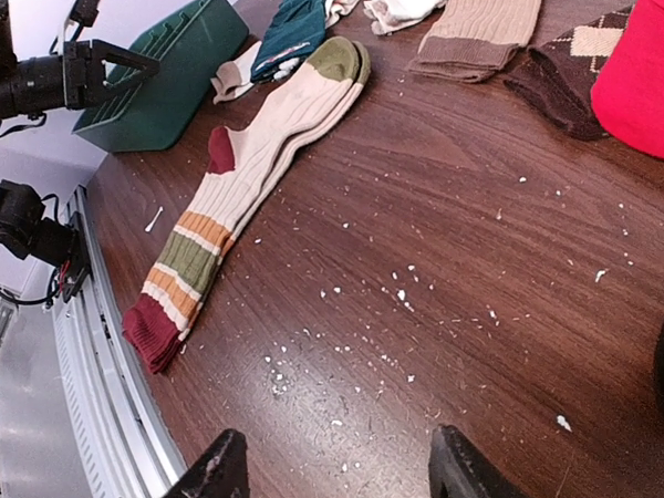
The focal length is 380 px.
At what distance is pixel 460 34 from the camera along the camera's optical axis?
0.772 feet

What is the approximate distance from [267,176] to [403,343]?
16.9cm

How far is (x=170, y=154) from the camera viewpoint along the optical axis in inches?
16.61

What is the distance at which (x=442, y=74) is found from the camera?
24.1cm

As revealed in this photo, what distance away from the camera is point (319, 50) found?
30.0 centimetres

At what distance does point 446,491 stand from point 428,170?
0.18 metres

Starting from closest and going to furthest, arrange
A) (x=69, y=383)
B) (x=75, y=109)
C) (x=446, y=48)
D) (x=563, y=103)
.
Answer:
(x=563, y=103)
(x=446, y=48)
(x=75, y=109)
(x=69, y=383)

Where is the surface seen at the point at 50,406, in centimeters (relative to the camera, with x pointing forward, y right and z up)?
(35.8, -36.0, -20.2)

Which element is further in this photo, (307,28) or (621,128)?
(307,28)

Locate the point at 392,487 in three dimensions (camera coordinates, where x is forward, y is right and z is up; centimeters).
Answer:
(15.3, 2.9, -11.4)

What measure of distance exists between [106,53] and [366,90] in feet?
0.81

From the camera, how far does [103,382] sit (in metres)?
0.31

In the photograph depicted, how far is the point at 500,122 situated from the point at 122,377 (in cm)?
36.6

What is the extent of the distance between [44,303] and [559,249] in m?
0.66

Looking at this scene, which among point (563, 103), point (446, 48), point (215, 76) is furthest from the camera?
point (215, 76)

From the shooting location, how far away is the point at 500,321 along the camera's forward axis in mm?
162

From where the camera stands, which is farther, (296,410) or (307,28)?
(307,28)

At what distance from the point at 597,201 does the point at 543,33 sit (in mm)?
143

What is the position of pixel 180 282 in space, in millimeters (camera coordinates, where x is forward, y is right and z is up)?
(274, -116, -26)

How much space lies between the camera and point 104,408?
292 millimetres

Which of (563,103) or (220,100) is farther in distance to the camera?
(220,100)

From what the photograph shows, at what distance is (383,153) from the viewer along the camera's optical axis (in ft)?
0.80

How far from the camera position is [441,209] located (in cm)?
20.3
